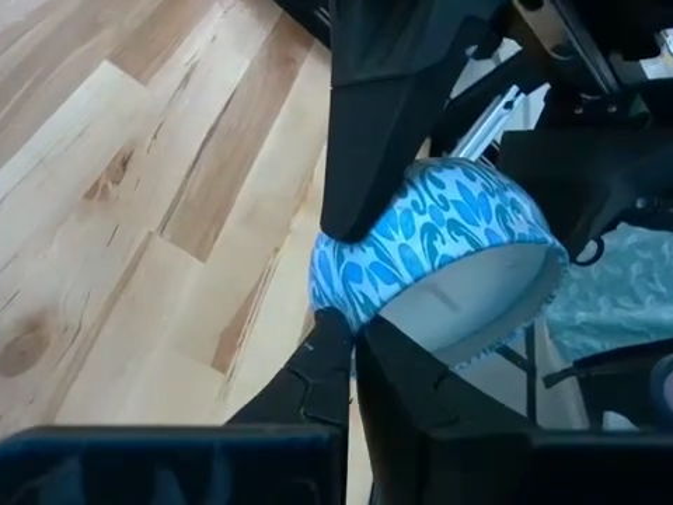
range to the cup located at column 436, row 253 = 0.100 metres
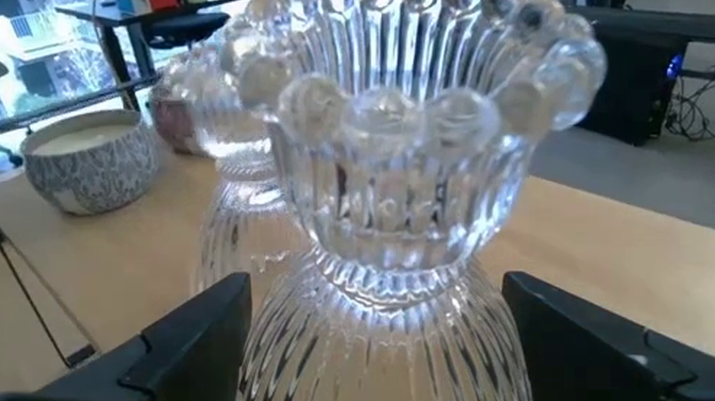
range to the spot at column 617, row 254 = 0.185 metres
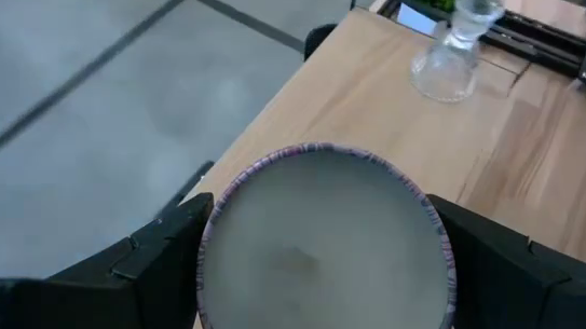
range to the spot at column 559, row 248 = 0.433 metres
